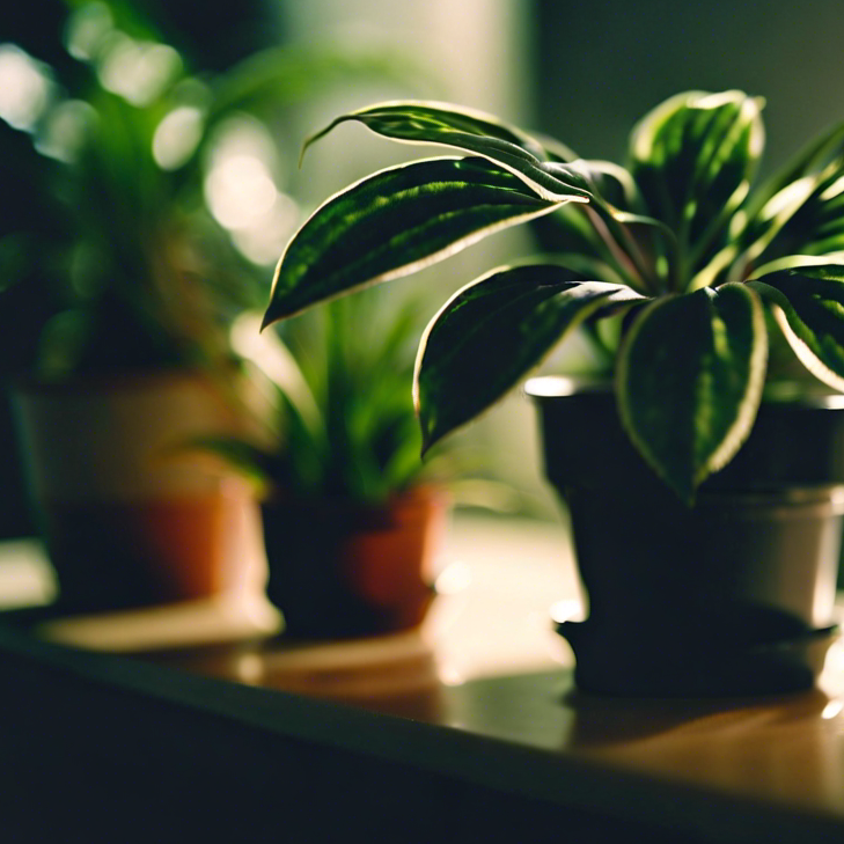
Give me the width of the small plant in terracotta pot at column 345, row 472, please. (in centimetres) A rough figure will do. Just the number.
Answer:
11
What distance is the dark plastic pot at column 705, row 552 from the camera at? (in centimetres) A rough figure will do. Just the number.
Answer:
56
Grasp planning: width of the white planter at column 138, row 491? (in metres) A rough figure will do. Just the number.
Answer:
0.13
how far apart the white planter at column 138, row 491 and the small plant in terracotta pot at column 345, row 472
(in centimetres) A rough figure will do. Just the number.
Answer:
13
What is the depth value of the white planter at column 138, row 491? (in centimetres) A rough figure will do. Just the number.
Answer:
76
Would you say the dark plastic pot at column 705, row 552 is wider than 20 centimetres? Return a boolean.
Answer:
False
